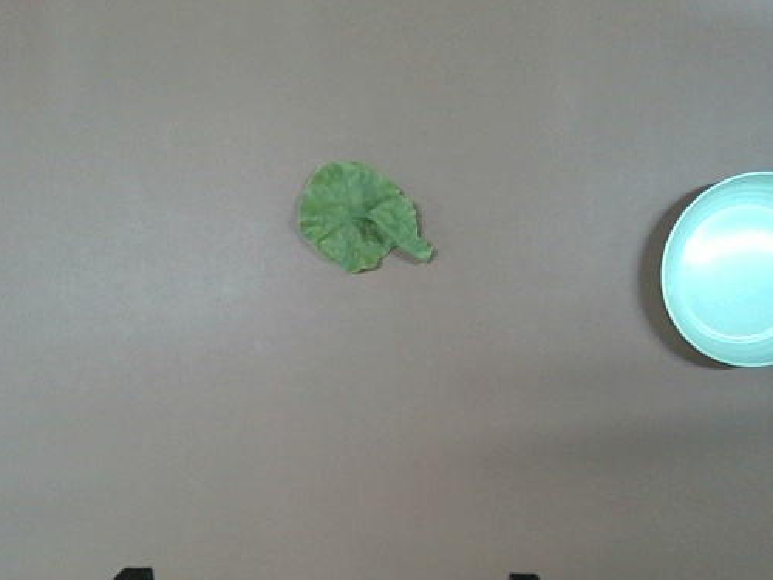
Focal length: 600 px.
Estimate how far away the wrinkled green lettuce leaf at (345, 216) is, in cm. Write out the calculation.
Physical span ≈ 12.2 cm
Opposite edges: (299, 224), (413, 206)
Span in the image = √((413 - 299)² + (224 - 206)²) = 115 px
Depth = focal length × physical span / span in the image = 600 × 12.2 / 115 = 63.7 cm
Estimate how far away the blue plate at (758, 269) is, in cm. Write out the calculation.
Physical span ≈ 19.9 cm
Opposite edges: (759, 172), (759, 365)
Span in the image = 365 - 172 = 193 px
Depth = focal length × physical span / span in the image = 600 × 19.9 / 193 = 61.9 cm
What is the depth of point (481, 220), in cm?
63.8
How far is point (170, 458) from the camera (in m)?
0.671
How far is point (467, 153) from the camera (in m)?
0.631
